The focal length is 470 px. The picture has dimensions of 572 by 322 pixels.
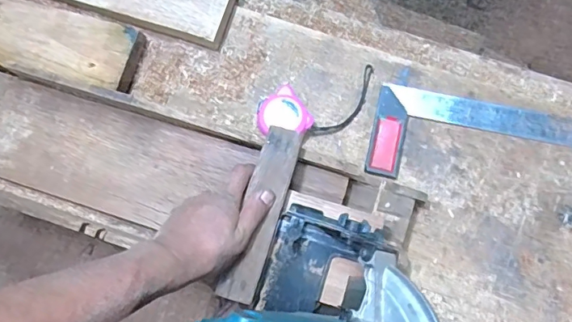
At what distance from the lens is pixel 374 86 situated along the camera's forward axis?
63.2 centimetres

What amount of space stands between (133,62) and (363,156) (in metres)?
0.355

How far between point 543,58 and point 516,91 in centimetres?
109.5

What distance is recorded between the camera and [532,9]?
5.152ft

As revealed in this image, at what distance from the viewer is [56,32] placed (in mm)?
670

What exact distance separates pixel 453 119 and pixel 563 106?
0.144 metres

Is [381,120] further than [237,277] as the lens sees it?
Yes

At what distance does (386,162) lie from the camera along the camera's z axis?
0.615 metres

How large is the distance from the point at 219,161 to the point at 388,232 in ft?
0.720

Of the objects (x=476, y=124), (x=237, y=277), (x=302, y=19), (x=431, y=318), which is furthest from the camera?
(x=302, y=19)

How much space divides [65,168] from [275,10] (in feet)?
1.190

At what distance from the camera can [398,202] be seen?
566 mm

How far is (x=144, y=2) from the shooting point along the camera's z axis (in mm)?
666

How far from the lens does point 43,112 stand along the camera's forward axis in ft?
1.957

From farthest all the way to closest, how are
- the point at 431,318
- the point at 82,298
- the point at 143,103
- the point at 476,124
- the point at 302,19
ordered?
1. the point at 302,19
2. the point at 476,124
3. the point at 143,103
4. the point at 431,318
5. the point at 82,298

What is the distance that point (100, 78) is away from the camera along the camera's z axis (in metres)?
0.643

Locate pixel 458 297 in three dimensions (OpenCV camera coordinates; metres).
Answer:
(0.212, 0.167, 0.578)

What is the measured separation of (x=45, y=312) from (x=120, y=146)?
0.271m

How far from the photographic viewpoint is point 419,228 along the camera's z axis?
597 mm

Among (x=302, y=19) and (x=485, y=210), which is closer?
(x=485, y=210)

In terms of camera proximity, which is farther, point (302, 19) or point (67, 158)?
point (302, 19)

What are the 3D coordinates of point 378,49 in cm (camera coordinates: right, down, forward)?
(13.1, -15.7, 65.6)

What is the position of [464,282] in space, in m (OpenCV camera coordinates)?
(0.220, 0.150, 0.580)
